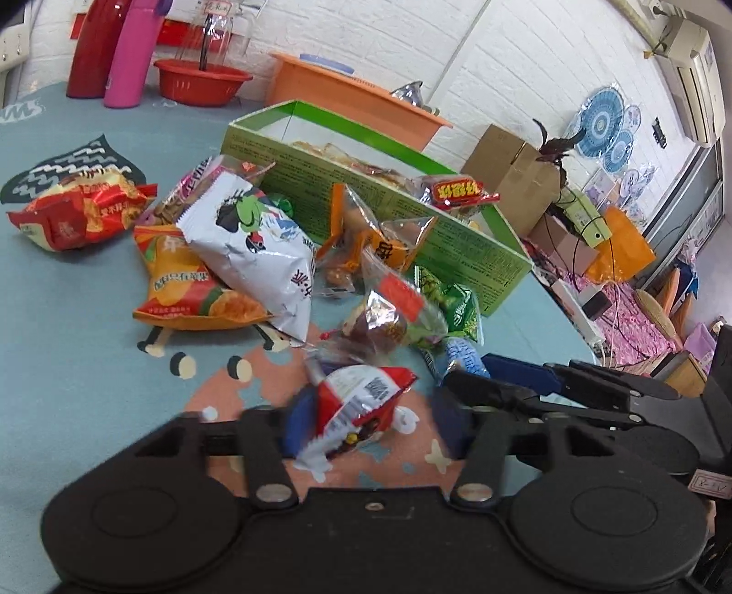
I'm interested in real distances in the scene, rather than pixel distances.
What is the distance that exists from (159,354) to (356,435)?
100 millimetres

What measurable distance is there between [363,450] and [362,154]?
0.363 metres

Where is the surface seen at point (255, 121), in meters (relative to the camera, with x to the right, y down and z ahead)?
(-0.105, -0.168, 0.251)

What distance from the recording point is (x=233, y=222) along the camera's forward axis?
5.70 inches

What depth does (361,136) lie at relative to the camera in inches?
15.17

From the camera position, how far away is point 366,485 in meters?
0.141

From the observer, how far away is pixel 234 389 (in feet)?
0.483

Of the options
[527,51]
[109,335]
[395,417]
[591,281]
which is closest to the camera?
[109,335]

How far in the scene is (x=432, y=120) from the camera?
1.539ft

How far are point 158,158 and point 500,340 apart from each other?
1.200ft

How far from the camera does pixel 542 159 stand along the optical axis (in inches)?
26.66

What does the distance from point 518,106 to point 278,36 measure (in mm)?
652

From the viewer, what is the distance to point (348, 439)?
13.0 centimetres

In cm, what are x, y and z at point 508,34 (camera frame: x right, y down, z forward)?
(33.1, -69.3, 58.3)

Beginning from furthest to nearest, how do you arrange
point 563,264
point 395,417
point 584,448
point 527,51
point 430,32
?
point 563,264
point 527,51
point 430,32
point 395,417
point 584,448

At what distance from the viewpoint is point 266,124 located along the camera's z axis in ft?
0.957

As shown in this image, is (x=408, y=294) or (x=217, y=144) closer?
(x=408, y=294)

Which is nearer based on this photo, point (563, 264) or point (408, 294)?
point (408, 294)

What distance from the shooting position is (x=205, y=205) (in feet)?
0.477

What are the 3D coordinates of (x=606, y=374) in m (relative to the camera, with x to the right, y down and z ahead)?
(0.151, 0.041, 0.182)

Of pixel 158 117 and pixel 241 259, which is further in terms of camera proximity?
pixel 158 117

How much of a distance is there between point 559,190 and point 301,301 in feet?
3.129

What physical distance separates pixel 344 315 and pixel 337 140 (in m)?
0.278
